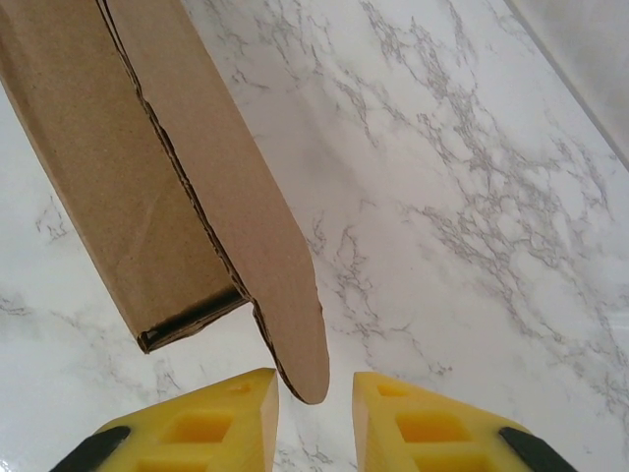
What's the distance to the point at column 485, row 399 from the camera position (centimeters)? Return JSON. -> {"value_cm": 32.8}
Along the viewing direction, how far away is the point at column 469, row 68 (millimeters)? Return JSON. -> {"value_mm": 388}
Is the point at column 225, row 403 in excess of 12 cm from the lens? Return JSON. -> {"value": false}
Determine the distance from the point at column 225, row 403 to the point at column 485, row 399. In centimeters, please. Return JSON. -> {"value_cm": 32.1}
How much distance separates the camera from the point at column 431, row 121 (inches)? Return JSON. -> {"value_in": 14.1}
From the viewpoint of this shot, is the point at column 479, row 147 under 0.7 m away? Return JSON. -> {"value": true}
